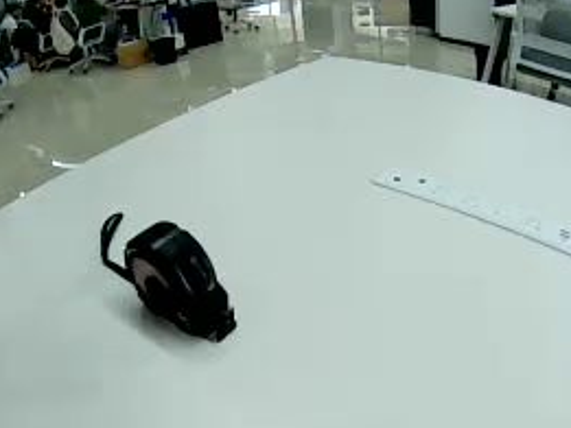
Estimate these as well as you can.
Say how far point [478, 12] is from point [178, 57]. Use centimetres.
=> My estimate is 351.1 centimetres.
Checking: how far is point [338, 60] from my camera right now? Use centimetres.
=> Estimated at 119.3 centimetres.
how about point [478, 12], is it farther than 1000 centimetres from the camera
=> no
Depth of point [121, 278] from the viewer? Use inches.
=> 18.1 inches from the camera.
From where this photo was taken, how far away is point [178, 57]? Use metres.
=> I'd say 5.037 metres.
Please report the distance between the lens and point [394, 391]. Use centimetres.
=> The depth is 32.8 centimetres.
